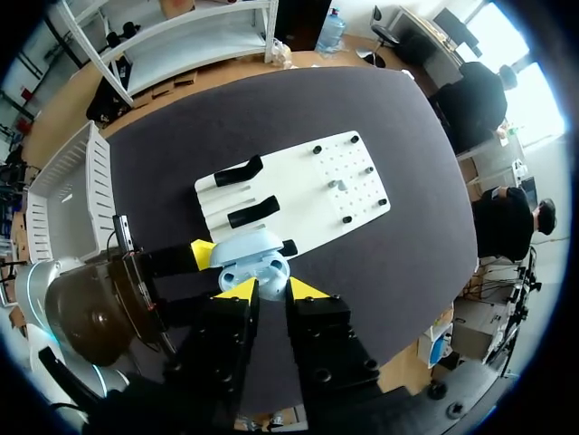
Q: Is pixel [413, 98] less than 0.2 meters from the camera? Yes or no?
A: No.
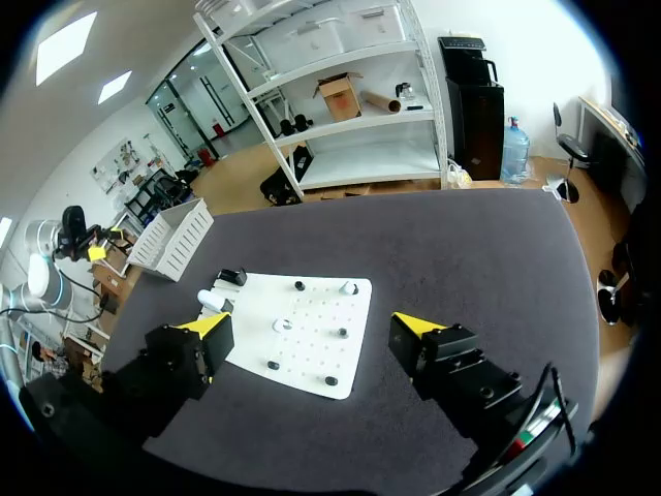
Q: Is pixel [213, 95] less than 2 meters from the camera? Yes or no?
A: No.
